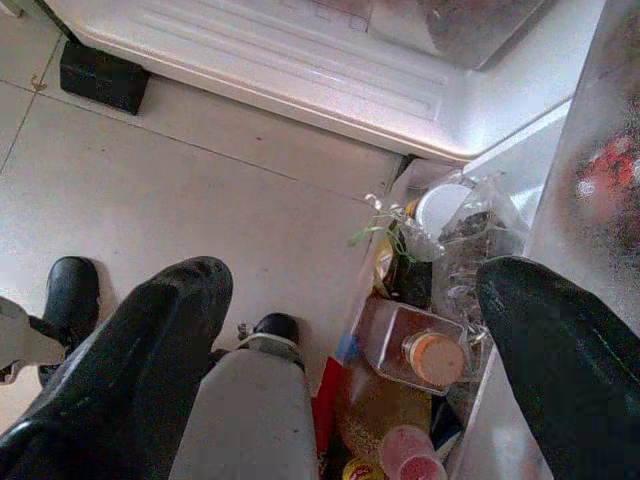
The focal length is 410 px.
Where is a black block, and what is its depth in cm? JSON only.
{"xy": [103, 75], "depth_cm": 58.7}
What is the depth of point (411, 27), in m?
0.508
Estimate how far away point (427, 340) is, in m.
0.341
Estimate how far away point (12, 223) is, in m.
0.607
